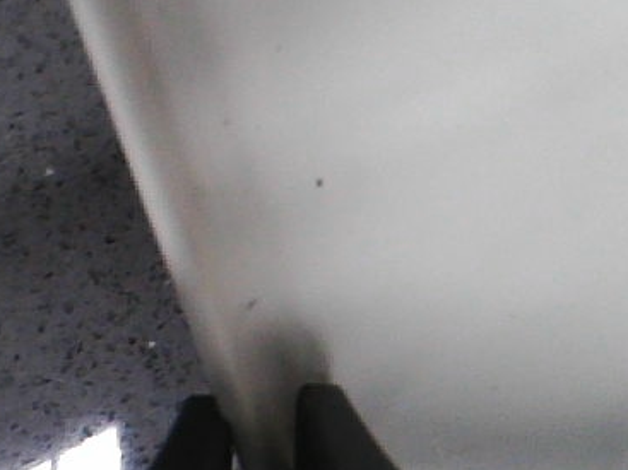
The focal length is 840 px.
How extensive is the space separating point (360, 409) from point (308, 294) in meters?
0.021

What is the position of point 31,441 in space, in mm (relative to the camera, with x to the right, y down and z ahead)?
(-79, 58, 232)

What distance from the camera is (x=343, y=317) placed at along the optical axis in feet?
0.430

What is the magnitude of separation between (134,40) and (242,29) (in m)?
0.017

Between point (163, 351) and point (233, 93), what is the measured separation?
131 mm

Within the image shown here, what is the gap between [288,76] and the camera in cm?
12.4

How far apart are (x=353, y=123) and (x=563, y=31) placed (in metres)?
0.034

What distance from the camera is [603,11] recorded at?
129 mm

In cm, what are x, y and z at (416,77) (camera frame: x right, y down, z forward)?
(1.5, -2.3, 12.7)

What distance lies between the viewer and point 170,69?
12.2cm

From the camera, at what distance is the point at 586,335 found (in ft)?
0.452

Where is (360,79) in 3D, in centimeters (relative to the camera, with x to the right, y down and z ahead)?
(0.7, -2.3, 12.5)

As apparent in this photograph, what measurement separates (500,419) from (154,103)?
74mm

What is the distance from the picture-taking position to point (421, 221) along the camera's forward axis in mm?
130

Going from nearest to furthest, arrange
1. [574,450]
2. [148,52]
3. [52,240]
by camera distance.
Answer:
[148,52] → [574,450] → [52,240]

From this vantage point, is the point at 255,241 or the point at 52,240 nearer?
the point at 255,241

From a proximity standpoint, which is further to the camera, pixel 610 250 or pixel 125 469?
pixel 125 469

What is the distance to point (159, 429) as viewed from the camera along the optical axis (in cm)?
23.8

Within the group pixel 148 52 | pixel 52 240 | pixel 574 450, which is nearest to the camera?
pixel 148 52

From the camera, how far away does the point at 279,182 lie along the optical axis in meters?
0.127

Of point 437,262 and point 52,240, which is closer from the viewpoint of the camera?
point 437,262

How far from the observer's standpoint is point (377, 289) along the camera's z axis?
0.131 m

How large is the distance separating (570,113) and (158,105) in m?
0.062
